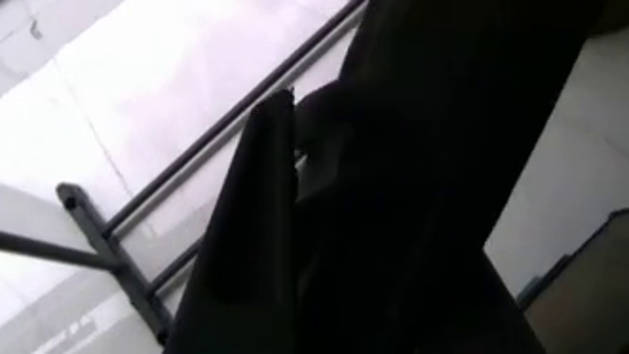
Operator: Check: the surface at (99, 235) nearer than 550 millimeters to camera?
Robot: No
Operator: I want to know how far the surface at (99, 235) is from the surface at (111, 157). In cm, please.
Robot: Somewhere around 16.2 centimeters.
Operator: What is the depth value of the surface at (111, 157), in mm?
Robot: I'd estimate 1166 millimeters.
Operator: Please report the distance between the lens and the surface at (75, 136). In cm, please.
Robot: It's roughly 118.8 centimeters from the lens.
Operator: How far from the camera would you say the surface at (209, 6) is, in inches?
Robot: Roughly 47.6 inches from the viewpoint.
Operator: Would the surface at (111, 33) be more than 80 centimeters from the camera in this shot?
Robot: Yes
